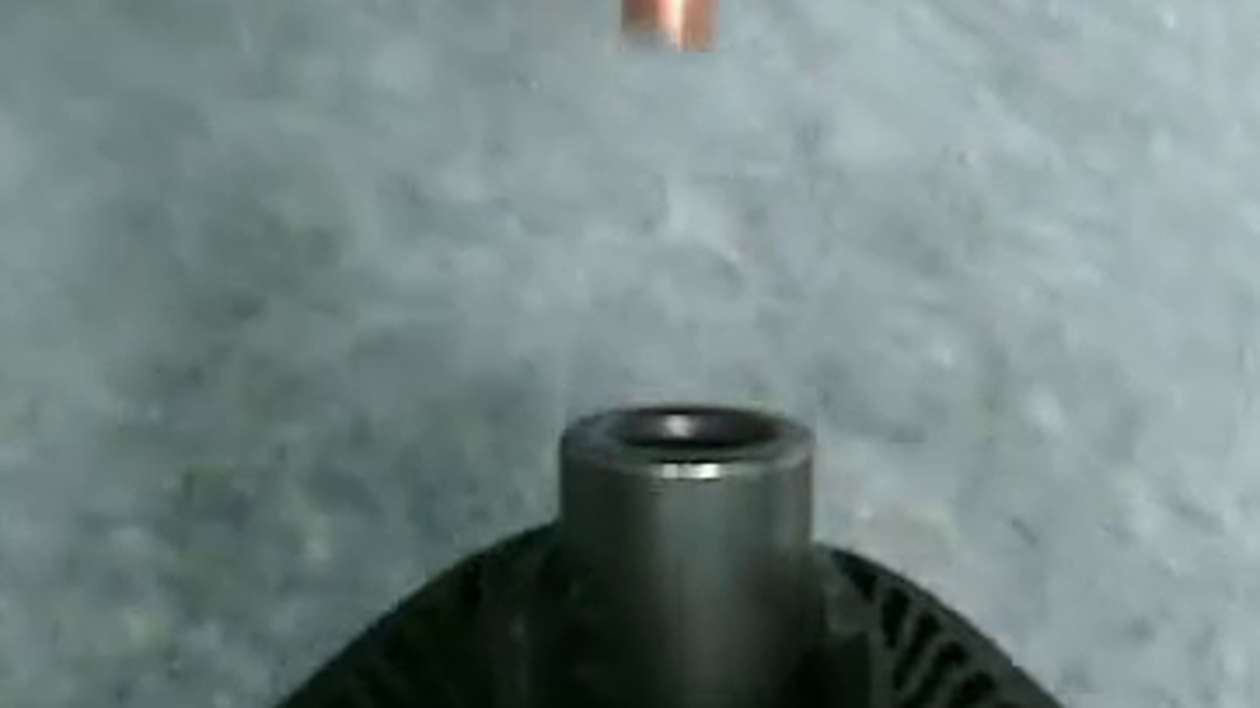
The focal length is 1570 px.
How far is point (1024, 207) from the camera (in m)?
0.275
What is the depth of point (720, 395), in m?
0.228
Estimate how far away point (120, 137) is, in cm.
21.9
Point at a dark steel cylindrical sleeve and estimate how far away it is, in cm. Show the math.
Position in the image: (689, 556)
Edges: (575, 673), (798, 671)
Size in the image = sqrt((798 - 575)^2 + (673 - 671)^2) = 223 px
Real size: about 1.6 cm
Distance = focal length * real size / size in the image = 1570 * 1.6 / 223 = 11.3 cm
